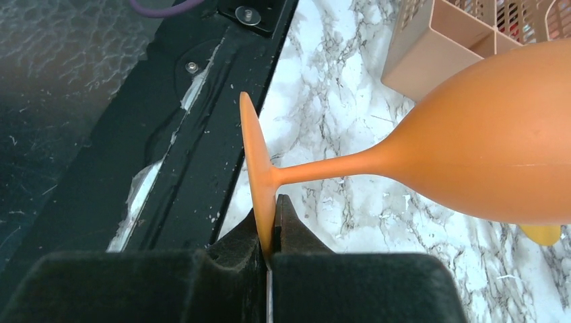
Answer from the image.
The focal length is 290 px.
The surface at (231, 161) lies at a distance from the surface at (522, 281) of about 13.2 in.
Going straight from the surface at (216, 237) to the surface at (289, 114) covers 5.8 in.
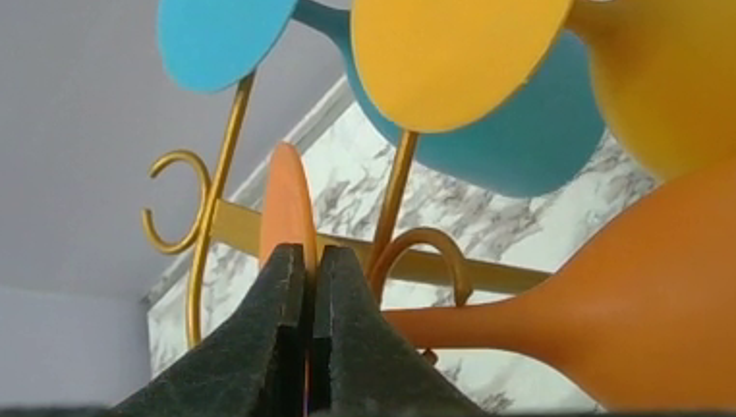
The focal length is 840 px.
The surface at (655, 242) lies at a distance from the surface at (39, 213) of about 34.0 in.
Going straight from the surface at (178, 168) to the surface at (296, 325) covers 32.6 in.
